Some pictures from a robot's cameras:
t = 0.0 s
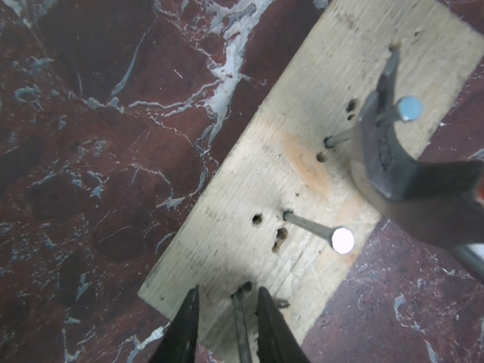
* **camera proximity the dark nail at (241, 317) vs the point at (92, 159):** The dark nail at (241, 317).
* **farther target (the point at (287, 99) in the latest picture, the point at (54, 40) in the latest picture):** The point at (54, 40) in the latest picture.
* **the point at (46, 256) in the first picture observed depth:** 126 millimeters.
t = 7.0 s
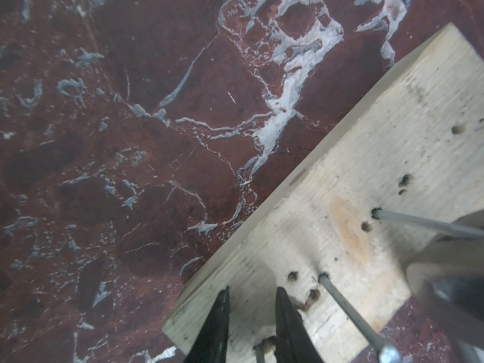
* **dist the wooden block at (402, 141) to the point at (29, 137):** 218 millimeters.
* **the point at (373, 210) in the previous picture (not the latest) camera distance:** 106 millimeters.
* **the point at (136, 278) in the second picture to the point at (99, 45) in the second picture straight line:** 144 millimeters.
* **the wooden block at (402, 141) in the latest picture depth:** 97 millimeters.
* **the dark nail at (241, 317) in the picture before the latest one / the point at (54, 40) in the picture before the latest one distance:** 197 millimeters.
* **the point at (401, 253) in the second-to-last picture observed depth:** 150 millimeters.
